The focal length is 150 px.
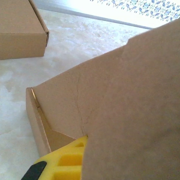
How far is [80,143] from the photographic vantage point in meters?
0.081

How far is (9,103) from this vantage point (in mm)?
204

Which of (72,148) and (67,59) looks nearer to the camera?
(72,148)

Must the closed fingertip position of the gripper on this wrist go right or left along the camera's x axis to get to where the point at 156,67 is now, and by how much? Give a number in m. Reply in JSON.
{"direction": "right", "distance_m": 0.018}

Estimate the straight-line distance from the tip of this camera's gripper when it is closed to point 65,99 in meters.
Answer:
0.039

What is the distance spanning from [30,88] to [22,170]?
92 millimetres

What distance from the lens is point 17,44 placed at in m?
0.233

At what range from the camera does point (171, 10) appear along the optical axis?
565mm

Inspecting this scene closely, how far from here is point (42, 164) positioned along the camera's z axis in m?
0.061

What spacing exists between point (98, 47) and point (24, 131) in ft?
0.857

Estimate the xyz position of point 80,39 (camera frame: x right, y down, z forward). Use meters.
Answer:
(-0.024, -0.121, 0.356)

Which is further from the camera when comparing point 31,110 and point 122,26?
point 122,26

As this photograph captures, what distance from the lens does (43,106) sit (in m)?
0.150

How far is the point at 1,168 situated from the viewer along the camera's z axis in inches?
6.27

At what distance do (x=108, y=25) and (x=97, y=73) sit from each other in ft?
1.410

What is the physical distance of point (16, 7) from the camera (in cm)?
25.6

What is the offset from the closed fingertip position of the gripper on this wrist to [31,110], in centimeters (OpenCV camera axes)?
(-6.9, -1.1, 7.5)

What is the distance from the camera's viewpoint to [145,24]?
579mm

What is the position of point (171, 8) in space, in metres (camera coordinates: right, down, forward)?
(0.315, -0.312, 0.559)

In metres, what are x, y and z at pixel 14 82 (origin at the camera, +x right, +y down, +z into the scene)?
(-0.116, -0.012, 0.226)

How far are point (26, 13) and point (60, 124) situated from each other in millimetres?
221

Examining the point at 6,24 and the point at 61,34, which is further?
the point at 61,34

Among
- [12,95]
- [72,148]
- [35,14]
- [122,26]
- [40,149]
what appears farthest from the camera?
[122,26]

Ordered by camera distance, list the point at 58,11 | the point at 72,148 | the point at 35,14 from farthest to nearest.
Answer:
the point at 58,11 → the point at 35,14 → the point at 72,148

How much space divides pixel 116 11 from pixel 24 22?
354 mm

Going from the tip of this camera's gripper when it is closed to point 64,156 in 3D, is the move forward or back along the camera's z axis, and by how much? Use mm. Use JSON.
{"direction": "back", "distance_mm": 23}

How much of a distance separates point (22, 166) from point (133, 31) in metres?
0.495
